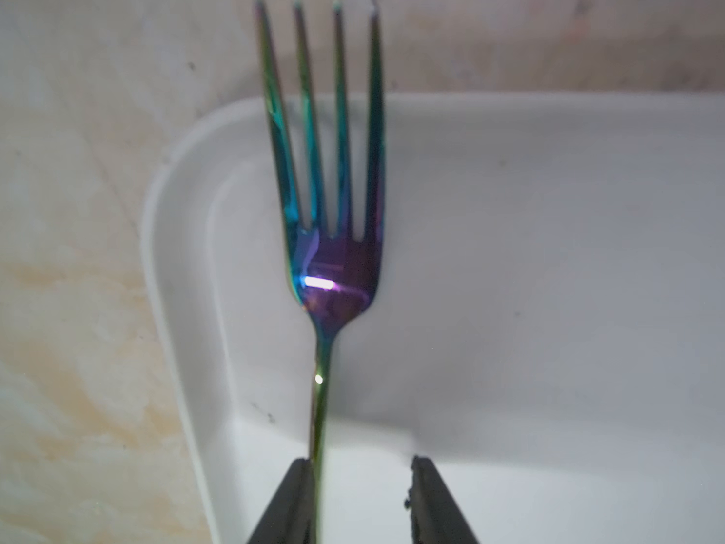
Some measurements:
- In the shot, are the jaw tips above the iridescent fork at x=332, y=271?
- No
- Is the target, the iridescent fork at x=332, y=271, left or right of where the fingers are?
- Left
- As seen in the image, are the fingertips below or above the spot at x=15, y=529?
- Above
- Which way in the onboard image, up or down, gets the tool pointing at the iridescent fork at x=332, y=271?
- Up
